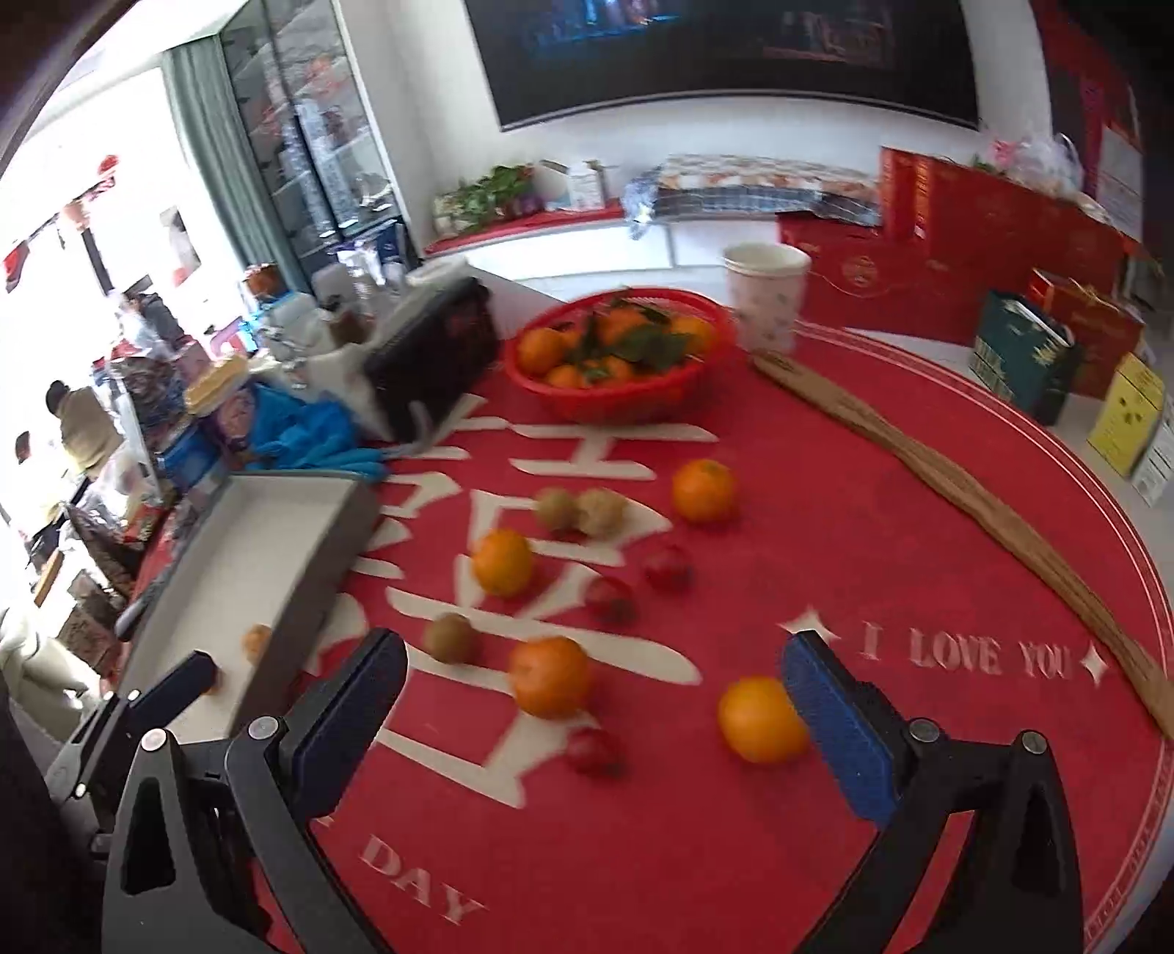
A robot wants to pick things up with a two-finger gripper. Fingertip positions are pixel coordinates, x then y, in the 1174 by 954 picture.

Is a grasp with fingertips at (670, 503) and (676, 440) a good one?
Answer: No

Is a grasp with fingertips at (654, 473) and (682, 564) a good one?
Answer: No

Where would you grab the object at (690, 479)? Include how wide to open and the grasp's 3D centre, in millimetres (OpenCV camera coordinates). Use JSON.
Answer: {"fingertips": [[674, 470], [744, 546]], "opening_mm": 69, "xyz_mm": [65, 2, 248]}

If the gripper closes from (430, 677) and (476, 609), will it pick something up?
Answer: Yes

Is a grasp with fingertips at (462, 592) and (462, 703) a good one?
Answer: Yes

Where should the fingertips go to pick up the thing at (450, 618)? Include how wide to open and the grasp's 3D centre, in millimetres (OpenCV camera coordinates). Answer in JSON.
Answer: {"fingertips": [[451, 689], [461, 604]], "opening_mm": 51, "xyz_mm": [-70, 75, 221]}

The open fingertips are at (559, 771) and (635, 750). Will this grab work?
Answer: Yes

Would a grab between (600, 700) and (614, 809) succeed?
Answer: No

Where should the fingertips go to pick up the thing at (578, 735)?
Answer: [[556, 776], [631, 724]]

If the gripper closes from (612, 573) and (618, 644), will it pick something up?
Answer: Yes

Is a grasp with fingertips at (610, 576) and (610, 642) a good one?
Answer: Yes

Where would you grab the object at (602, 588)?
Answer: [[576, 589], [646, 627]]

